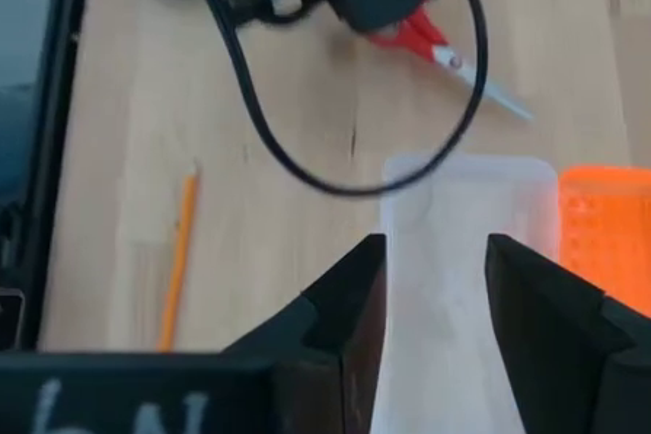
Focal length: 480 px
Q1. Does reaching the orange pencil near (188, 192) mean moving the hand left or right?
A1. The answer is left.

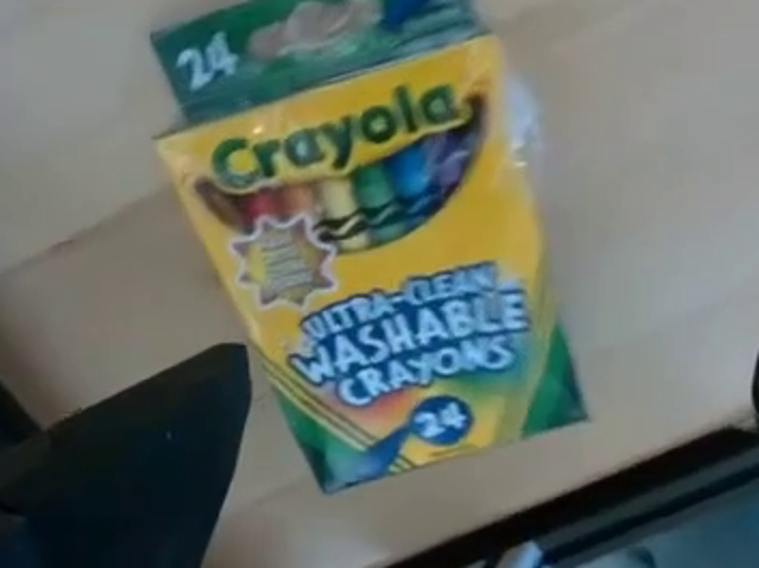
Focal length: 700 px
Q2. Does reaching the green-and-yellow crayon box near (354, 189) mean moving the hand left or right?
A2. The answer is left.

